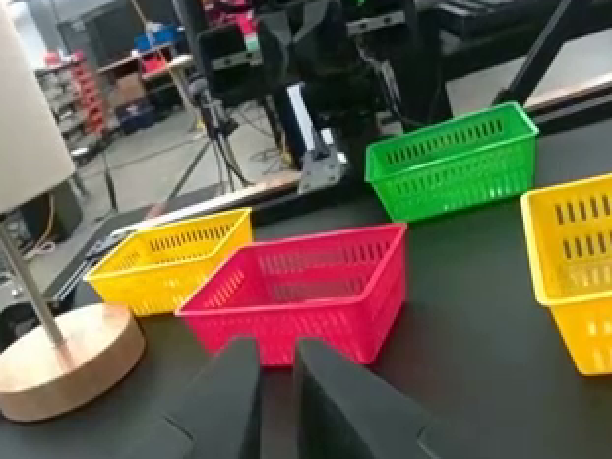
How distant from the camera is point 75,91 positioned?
507.2cm

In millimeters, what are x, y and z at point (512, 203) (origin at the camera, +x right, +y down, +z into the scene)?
(197, -24, 651)

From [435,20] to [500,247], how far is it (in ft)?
3.01

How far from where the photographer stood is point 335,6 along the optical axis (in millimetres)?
518

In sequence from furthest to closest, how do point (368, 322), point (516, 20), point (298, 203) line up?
point (516, 20) → point (298, 203) → point (368, 322)

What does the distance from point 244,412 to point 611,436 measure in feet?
1.13

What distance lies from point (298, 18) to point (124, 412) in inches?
13.70

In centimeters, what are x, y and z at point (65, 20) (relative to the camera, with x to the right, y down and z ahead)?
(-187.8, -163.2, 482.0)

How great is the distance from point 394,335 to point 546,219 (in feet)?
0.47

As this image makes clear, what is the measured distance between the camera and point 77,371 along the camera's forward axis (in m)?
0.54

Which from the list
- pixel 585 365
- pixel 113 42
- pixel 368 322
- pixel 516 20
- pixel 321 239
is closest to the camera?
pixel 585 365

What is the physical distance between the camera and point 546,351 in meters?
0.44

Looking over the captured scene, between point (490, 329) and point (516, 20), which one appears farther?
point (516, 20)

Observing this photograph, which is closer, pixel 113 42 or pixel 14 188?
pixel 14 188

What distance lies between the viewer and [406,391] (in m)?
0.44

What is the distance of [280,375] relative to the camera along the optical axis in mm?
498

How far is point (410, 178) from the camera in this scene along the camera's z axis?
0.68 m

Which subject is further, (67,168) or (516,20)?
(516,20)

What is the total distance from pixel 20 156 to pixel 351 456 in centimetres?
48.4

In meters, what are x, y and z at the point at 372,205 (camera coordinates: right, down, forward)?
(0.076, -0.027, 0.778)

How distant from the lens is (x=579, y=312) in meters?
0.38

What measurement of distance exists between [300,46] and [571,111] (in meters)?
0.44

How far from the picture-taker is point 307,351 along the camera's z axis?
97 millimetres
